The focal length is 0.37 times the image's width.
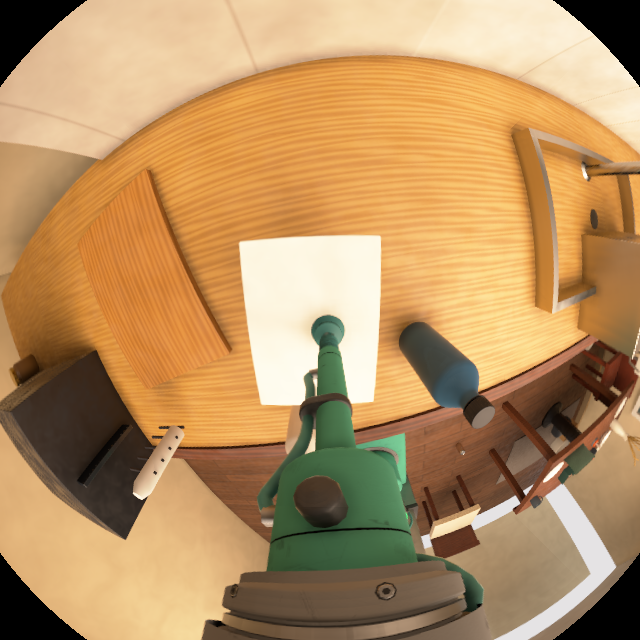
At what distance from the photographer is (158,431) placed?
19.30 inches

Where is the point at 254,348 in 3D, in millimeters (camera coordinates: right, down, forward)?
(-67, 29, 235)

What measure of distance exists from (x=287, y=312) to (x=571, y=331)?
2.519ft

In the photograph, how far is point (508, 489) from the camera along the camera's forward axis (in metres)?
2.28

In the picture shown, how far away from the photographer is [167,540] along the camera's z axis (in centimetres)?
109.2

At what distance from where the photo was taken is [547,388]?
5.298 feet

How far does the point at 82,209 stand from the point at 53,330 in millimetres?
410

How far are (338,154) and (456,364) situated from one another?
342 mm

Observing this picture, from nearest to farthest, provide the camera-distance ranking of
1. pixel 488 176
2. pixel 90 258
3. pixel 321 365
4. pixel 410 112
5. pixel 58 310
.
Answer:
pixel 321 365 → pixel 410 112 → pixel 488 176 → pixel 90 258 → pixel 58 310

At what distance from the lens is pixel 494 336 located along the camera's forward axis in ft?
1.33

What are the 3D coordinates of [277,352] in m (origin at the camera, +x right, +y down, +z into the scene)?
(-0.043, 0.033, 0.237)

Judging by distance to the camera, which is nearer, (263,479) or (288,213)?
(288,213)

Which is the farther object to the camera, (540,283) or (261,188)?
(540,283)

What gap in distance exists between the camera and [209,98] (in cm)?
26.1

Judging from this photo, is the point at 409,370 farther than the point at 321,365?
Yes

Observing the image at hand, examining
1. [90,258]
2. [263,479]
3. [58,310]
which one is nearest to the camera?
[90,258]

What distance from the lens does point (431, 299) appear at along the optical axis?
38.1cm

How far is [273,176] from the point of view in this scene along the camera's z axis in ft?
1.05

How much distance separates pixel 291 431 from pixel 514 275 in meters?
0.50

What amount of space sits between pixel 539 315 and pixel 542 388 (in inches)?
88.73

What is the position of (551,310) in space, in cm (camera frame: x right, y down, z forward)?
(48.4, -2.0, 33.1)

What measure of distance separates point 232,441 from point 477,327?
589mm

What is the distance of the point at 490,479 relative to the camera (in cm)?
207.1
